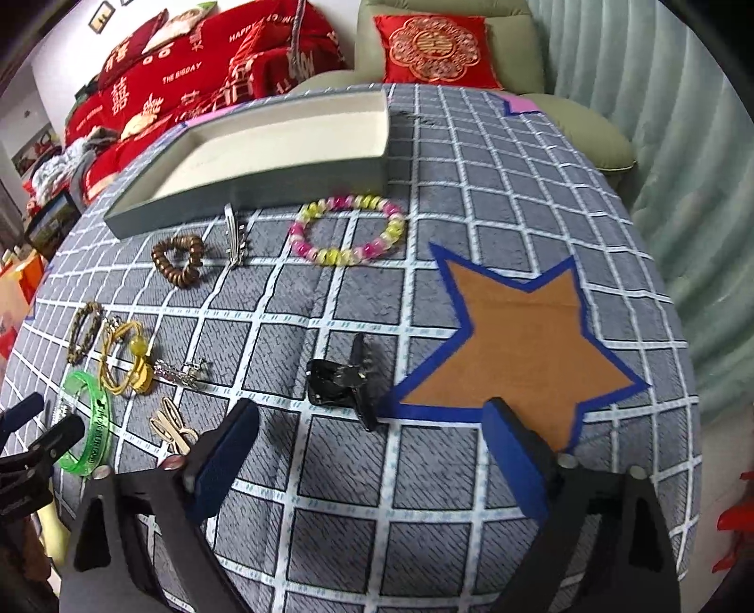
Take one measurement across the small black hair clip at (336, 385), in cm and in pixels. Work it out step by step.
True size ≈ 2.5 cm
Endpoints: (307, 390), (367, 381)
Apparent size = √((367 - 307)² + (390 - 381)²) = 61 px
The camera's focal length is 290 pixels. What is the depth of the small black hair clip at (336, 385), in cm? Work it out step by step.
Distance = focal length · true size / apparent size = 290 · 2.5 / 61 = 11.9 cm
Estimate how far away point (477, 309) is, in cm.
14.5
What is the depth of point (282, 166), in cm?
16.9
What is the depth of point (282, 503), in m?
0.103
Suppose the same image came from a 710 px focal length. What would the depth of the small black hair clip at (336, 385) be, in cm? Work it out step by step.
Distance = focal length · true size / apparent size = 710 · 2.5 / 61 = 29.1 cm
